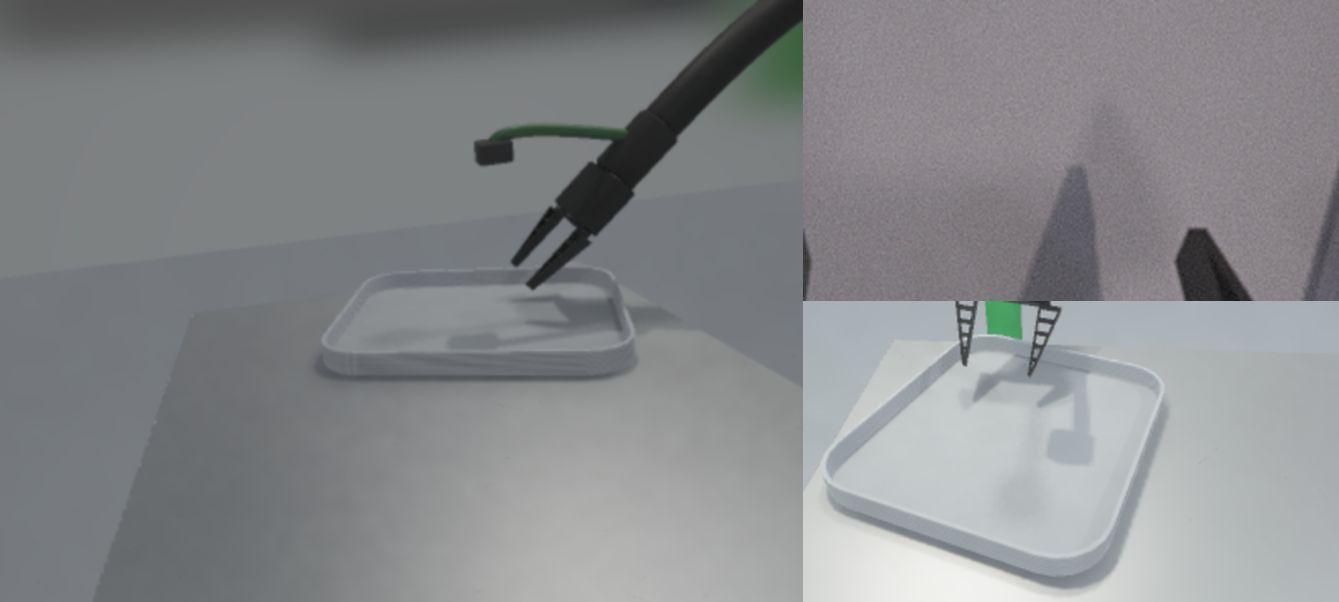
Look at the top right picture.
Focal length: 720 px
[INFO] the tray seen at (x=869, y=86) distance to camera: 6.6 inches.
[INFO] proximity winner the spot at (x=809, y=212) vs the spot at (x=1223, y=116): The spot at (x=809, y=212).
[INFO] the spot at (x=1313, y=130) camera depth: 7.8 inches.
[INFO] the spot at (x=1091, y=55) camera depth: 7.2 inches.
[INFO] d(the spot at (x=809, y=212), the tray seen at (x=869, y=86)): 1.3 inches.
